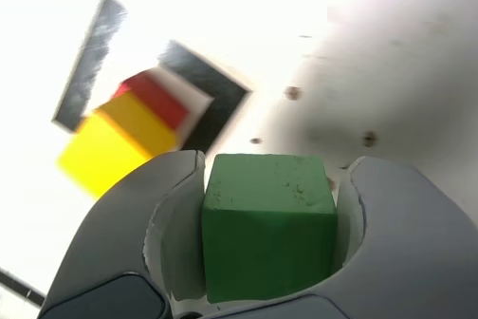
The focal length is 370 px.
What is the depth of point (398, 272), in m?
0.064
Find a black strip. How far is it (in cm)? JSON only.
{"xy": [109, 17], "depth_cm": 22.8}
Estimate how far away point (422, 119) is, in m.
0.219
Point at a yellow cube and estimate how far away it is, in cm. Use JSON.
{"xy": [122, 136], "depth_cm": 17.3}
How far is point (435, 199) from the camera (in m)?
0.078
